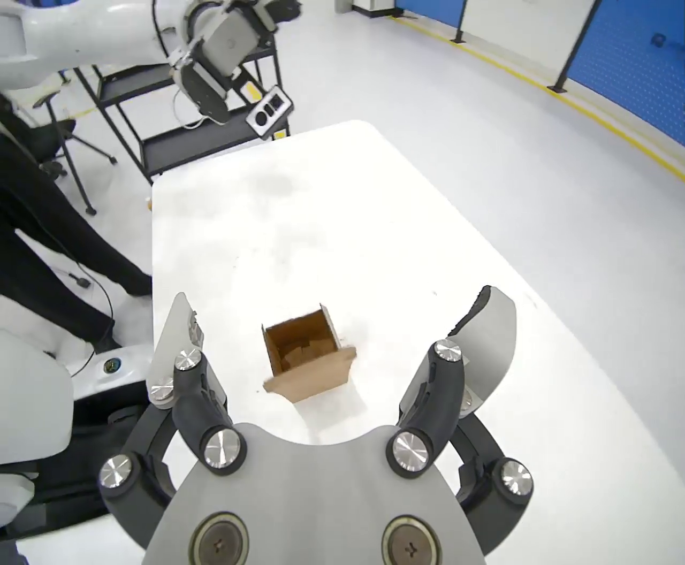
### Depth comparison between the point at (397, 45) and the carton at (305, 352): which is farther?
point at (397, 45)

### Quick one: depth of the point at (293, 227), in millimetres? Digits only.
509

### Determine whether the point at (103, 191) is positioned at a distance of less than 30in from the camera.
No

